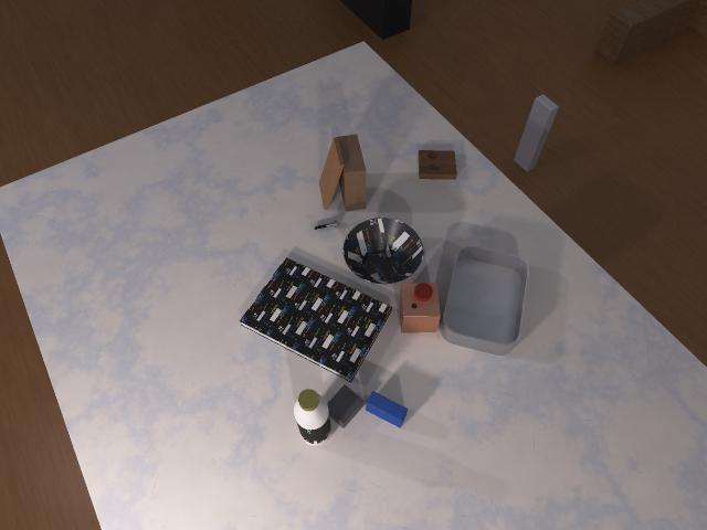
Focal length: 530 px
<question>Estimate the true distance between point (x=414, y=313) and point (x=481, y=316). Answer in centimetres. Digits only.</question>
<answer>15.4</answer>
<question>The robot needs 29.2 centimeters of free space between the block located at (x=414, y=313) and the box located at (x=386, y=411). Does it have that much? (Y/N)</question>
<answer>N</answer>
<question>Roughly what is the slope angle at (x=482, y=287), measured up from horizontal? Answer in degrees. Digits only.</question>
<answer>0</answer>
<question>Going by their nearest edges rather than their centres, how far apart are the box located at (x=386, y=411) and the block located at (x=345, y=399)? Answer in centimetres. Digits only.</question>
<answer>0.7</answer>
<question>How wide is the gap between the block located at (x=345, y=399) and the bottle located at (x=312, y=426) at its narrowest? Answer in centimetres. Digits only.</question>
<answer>0.6</answer>
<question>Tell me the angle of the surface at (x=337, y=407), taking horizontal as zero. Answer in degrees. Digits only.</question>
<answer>1</answer>
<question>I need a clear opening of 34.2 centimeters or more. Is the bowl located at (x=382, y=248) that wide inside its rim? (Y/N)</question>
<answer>N</answer>
